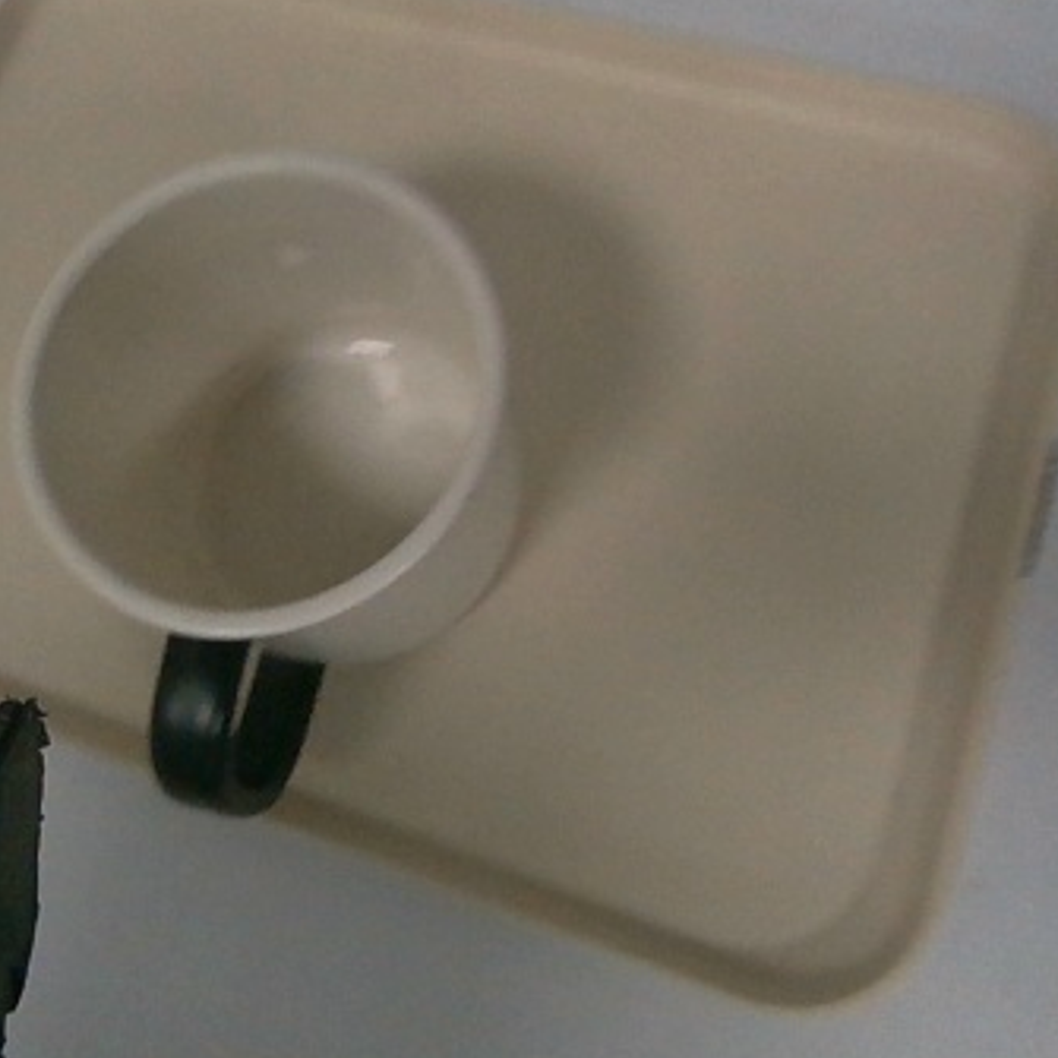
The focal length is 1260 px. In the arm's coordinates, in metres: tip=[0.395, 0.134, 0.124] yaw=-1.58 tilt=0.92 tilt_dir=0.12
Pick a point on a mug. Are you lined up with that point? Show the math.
Mug: pixel (263, 450)
Going straight down, the gripper lands at: (568, 853)
Offset right in the image ≈ -0.073 m
Offset up in the image ≈ 0.095 m
Image right, in the arm's axes = (cos(yaw), sin(yaw)) = (cos(-1.58), sin(-1.58)) = (-0.009, -1.000)
Image up, in the arm's axes = (-sin(yaw), cos(yaw)) = (1.000, -0.009)
Move = offset right × image right + offset up × image up = -0.073 × (-0.009, -1.000) + 0.095 × (1.000, -0.009) = (0.096, 0.072) m
Target = tip + move = (0.395, 0.134) + (0.096, 0.072) = (0.491, 0.206) m
Distance to move = √(0.096² + 0.072²) = 0.120 m
Lined up (within 0.02 m)? 0.120 ≥ 0.02, so no
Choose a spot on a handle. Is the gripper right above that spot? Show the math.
Handle: pixel (222, 756)
Going straight down, the gripper lands at: (568, 853)
Offset right in the image ≈ -0.061 m
Offset up in the image ≈ 0.013 m
Image right, in the arm's axes = (cos(yaw), sin(yaw)) = (cos(-1.58), sin(-1.58)) = (-0.009, -1.000)
Image up, in the arm's axes = (-sin(yaw), cos(yaw)) = (1.000, -0.009)
Move = offset right × image right + offset up × image up = -0.061 × (-0.009, -1.000) + 0.013 × (1.000, -0.009) = (0.014, 0.061) m
Target = tip + move = (0.395, 0.134) + (0.014, 0.061) = (0.409, 0.195) m
Distance to move = √(0.014² + 0.061²) = 0.063 m
Lined up (within 0.02 m)? 0.063 ≥ 0.02, so no
